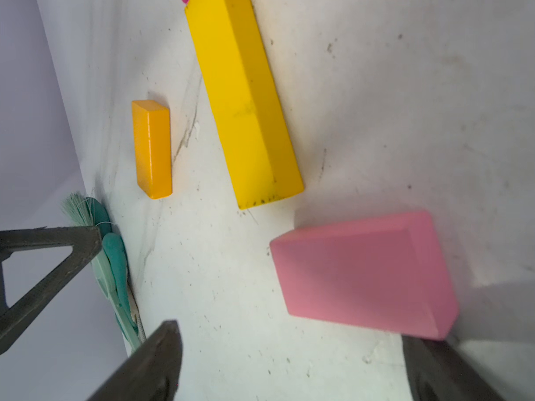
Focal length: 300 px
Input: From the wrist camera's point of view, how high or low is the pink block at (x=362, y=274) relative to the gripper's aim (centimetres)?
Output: up: 2.0 cm
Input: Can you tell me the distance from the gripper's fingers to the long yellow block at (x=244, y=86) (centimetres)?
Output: 8.4 cm
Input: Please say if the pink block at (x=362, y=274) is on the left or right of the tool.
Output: right
